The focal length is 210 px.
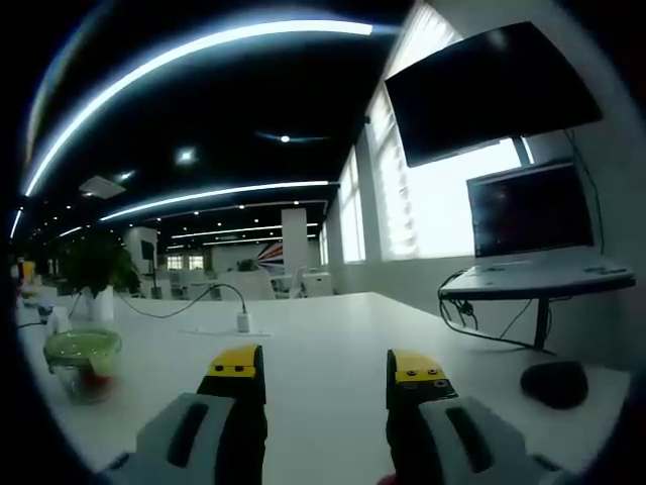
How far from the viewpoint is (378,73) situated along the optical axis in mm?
1741

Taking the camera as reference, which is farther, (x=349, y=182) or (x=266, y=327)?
(x=349, y=182)

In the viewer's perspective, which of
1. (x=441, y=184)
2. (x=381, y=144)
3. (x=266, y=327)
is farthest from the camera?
(x=381, y=144)

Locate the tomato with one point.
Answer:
[92,381]

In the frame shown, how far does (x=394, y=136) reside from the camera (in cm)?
171.8

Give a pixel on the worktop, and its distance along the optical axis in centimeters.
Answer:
(323,345), 41.7 centimeters

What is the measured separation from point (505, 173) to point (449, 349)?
0.452 metres

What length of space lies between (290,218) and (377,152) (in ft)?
10.169

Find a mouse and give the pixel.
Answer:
[553,383]

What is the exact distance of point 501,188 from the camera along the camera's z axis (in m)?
0.406

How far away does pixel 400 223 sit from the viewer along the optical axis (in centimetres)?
177.7

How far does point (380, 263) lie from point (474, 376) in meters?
2.066

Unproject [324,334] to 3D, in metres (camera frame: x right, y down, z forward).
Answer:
(-0.027, 0.202, 0.483)

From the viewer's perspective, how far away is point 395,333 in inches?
17.40

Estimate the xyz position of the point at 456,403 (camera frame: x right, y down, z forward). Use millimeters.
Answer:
(42, 53, 51)

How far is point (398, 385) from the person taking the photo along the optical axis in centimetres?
7.0

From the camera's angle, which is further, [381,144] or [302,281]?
[302,281]

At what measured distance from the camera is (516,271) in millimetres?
293

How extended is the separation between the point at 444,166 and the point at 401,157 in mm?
627

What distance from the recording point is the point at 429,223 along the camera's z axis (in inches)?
52.40
